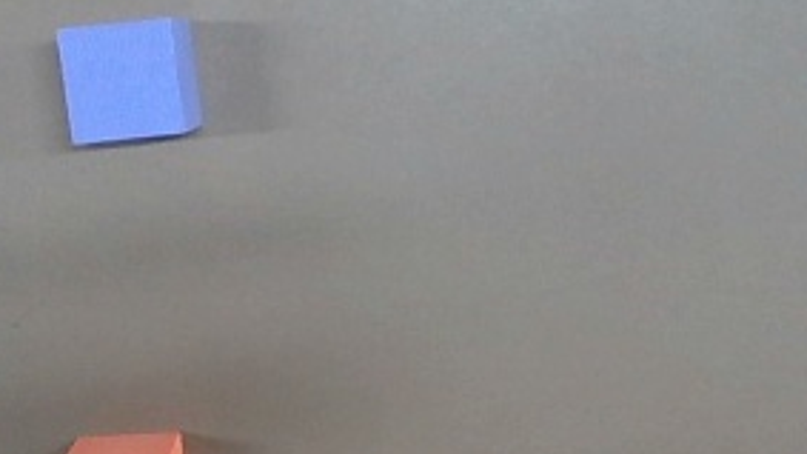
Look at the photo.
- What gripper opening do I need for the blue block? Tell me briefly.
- Approximately 6.6 cm.
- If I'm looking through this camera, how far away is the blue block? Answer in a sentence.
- It's roughly 56.9 cm from the lens.
